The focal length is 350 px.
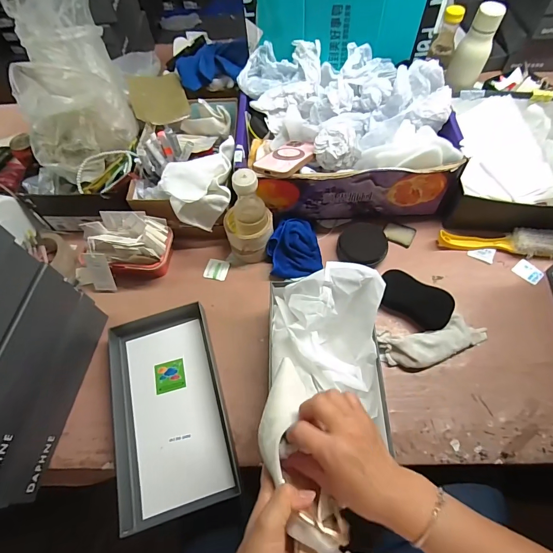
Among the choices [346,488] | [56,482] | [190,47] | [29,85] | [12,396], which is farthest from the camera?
[190,47]

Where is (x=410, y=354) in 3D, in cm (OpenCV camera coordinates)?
(21.3, 12.5, 54.8)

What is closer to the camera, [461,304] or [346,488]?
[346,488]

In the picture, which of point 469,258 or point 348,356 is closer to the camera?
point 348,356

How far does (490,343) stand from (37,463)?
726 millimetres

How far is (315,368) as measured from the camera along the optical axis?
0.485m

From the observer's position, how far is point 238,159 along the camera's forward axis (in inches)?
24.18

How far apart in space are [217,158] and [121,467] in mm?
516

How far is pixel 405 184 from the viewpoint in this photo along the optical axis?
618 mm

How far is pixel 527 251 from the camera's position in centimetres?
62.4

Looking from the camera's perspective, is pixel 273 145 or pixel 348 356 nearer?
pixel 348 356

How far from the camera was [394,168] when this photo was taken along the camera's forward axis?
586 mm

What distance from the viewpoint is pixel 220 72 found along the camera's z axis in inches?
30.20

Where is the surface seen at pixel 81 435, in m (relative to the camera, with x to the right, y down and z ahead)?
(-0.313, 0.254, 0.553)

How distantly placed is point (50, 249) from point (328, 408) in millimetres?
661

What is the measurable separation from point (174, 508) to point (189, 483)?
3.6 centimetres

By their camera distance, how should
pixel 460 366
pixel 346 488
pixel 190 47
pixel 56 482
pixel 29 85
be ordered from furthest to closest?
pixel 190 47 → pixel 56 482 → pixel 29 85 → pixel 460 366 → pixel 346 488

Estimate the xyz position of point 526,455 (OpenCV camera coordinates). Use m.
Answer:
(0.357, 0.255, 0.492)

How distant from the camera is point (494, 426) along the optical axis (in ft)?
1.678

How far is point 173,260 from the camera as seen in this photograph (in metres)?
0.700

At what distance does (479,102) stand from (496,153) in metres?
0.127

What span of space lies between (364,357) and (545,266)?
0.409 m

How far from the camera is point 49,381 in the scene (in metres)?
0.506
